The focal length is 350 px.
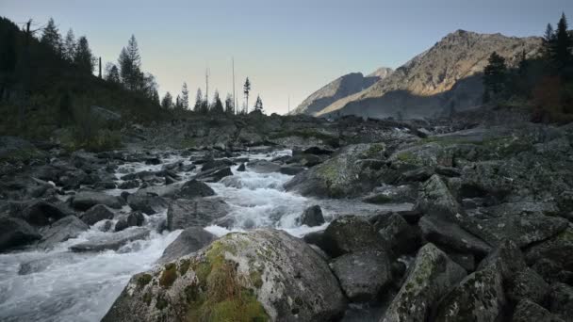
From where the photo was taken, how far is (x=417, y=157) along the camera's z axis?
16.6m

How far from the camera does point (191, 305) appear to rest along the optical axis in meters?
4.93

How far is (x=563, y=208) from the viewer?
886 cm

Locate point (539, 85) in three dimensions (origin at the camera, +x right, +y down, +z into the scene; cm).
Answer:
(3821, -1146, 5212)

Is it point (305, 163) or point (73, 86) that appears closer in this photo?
point (305, 163)

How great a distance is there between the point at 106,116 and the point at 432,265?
53535 millimetres

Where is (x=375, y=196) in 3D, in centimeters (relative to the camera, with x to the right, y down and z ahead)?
(362, 144, 1402)

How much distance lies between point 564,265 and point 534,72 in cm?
8090

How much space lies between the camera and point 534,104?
4553 cm

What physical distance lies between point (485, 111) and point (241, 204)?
241 ft

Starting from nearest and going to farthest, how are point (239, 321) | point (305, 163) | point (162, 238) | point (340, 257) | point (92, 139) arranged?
point (239, 321)
point (340, 257)
point (162, 238)
point (305, 163)
point (92, 139)

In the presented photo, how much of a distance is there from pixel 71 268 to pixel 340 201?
9591 mm

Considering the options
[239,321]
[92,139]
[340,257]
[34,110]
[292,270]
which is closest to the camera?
[239,321]

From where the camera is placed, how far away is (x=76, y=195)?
13.9 metres

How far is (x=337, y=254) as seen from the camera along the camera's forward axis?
284 inches

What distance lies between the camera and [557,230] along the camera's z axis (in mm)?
6973

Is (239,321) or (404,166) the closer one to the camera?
(239,321)

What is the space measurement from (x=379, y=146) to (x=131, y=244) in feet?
44.3

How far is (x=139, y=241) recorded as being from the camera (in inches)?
388

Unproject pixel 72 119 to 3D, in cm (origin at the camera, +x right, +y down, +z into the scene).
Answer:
(-2731, -534, 4397)

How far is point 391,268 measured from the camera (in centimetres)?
661

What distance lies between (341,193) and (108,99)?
2328 inches

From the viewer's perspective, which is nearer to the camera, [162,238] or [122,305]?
[122,305]
